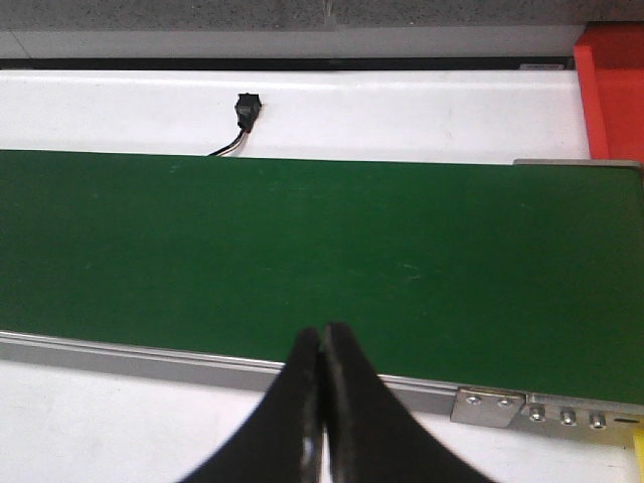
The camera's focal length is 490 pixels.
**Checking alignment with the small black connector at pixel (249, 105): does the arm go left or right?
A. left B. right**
A. left

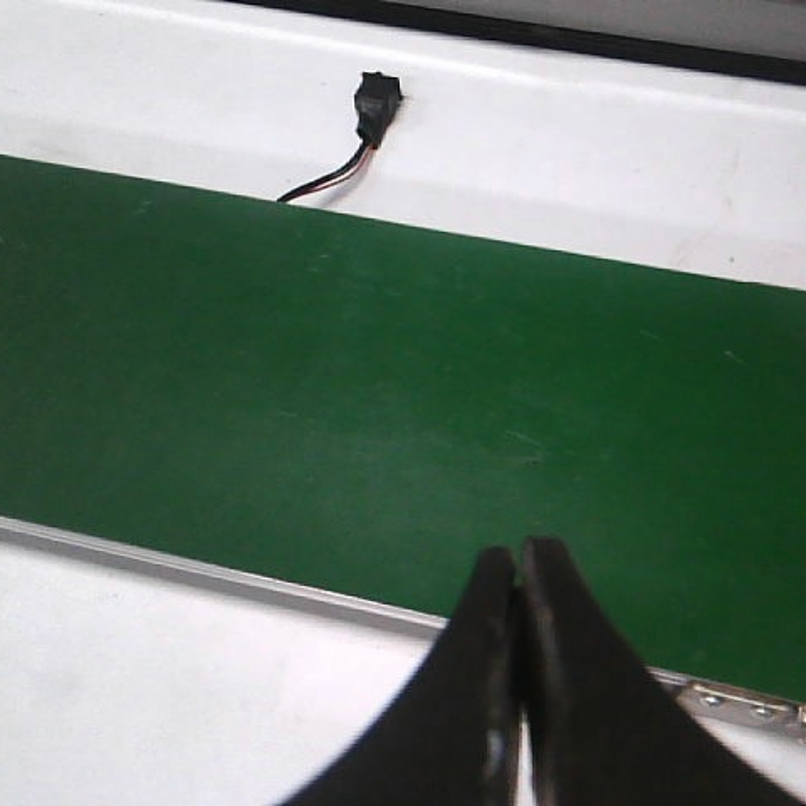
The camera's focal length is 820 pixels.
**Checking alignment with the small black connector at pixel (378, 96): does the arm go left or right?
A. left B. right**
A. left

